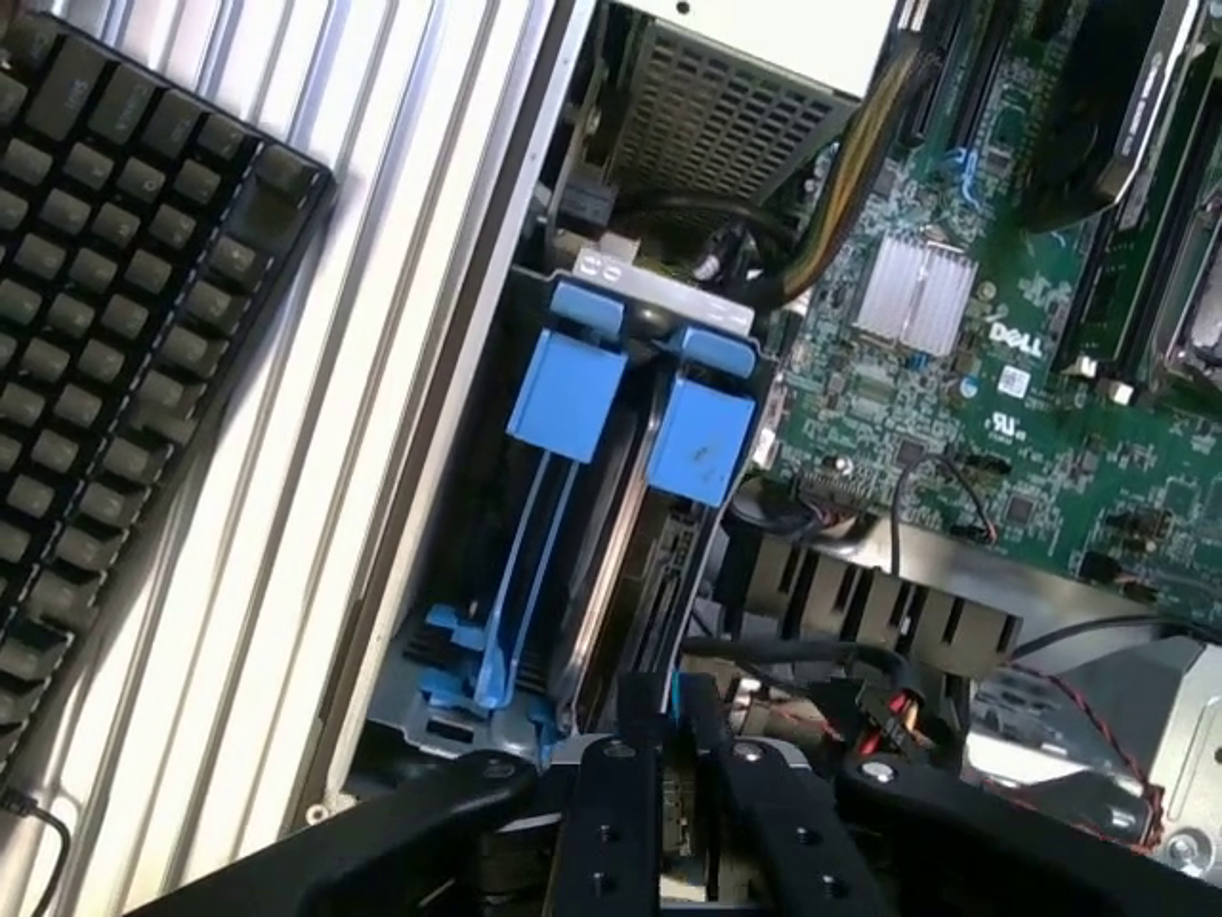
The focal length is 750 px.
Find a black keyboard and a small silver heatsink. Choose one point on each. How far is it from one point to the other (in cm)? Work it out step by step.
Black keyboard: pixel (159, 220), depth ≈ 28.0 cm
Small silver heatsink: pixel (919, 287), depth ≈ 31.8 cm
Difference across the image ≈ 30.2 cm
Depth difference = 31.8 − 28.0 = 3.8 cm
Total distance = √(difference across the image² + depth difference²) = √(30.2² + 3.8²) = 30.4 cm
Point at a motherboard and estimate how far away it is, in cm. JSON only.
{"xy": [1093, 469], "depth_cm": 33.8}
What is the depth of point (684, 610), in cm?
19.0
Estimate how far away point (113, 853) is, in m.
0.332
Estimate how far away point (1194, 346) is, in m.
0.339
